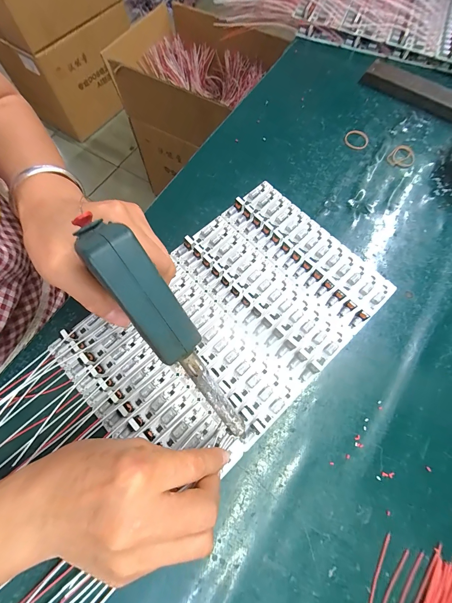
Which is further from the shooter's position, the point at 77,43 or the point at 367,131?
the point at 77,43

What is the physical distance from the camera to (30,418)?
238 millimetres

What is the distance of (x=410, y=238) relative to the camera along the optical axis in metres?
0.306

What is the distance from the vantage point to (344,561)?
20.8 cm

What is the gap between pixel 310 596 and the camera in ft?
0.660

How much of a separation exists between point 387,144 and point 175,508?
0.451 m

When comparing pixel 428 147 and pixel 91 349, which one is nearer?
pixel 91 349

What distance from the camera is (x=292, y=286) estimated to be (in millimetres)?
285

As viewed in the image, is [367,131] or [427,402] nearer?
[427,402]

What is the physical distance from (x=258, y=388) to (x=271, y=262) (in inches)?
5.22

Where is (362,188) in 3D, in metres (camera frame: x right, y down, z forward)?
(0.168, -0.140, 0.332)

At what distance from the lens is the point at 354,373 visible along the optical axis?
0.252 meters

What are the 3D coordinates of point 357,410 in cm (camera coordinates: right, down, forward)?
(11.9, 9.8, 24.3)

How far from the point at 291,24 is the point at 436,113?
0.274 meters

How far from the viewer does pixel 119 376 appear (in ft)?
0.824

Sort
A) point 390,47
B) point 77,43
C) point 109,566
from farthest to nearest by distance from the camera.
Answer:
point 77,43
point 390,47
point 109,566

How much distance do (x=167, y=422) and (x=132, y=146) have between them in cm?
148.3

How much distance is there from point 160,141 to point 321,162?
0.705m

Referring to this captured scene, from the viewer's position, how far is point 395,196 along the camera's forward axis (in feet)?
1.070

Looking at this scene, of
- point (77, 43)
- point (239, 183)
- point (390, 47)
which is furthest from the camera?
point (77, 43)

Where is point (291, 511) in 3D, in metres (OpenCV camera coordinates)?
(0.053, 0.171, 0.219)

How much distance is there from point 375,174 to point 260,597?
1.429 feet

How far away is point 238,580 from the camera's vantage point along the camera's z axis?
8.02 inches
